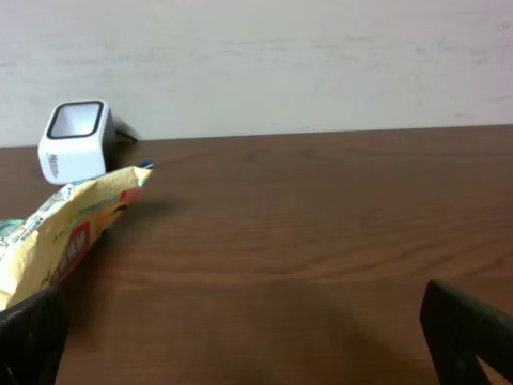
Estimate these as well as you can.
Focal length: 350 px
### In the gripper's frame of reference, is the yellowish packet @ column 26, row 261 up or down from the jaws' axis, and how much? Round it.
You'd move 0.07 metres down.

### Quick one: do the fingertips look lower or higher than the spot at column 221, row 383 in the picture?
The fingertips are higher in the picture.

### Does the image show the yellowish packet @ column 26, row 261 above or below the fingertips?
The yellowish packet @ column 26, row 261 appears above the fingertips in the image.

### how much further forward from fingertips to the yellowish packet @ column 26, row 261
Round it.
Approximately 0.12 metres.

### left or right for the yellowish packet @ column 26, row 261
I'd say left.

